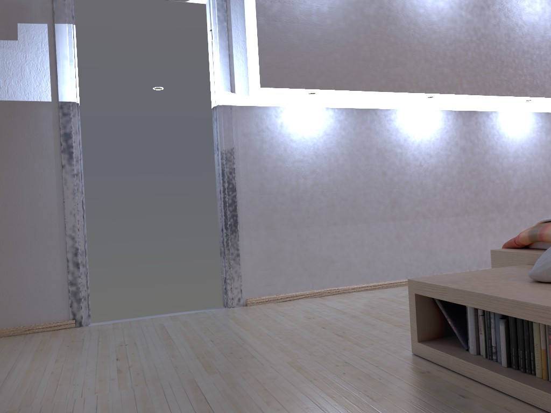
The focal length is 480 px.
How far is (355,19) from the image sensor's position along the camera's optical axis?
125 inches

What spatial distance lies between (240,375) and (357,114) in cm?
220

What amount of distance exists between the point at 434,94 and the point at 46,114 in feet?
8.36

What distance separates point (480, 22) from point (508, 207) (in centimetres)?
146

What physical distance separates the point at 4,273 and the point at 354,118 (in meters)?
2.43

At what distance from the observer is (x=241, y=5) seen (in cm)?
315

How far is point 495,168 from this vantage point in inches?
151

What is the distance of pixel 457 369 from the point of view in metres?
1.69

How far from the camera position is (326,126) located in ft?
10.9

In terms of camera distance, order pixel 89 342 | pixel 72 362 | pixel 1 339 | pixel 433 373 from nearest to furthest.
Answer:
1. pixel 433 373
2. pixel 72 362
3. pixel 89 342
4. pixel 1 339

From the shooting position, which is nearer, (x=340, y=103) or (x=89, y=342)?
(x=89, y=342)

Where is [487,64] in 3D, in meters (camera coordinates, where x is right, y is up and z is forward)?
(1.58, 1.06, 3.55)

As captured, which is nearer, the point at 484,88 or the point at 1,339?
the point at 1,339

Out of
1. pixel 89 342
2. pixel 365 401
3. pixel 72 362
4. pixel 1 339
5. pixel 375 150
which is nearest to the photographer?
pixel 365 401

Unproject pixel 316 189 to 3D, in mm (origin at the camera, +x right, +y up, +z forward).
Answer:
(284, 117, 3297)

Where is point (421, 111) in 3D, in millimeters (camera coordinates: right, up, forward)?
(1105, 719, 3611)

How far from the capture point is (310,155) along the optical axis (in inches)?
129

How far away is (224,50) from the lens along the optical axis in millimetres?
3090

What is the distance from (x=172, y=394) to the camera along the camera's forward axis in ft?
5.40

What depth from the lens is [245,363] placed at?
1943mm

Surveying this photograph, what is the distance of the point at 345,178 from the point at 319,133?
1.20ft

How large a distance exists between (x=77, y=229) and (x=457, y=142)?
2807 millimetres

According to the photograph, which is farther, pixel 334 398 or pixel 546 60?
pixel 546 60
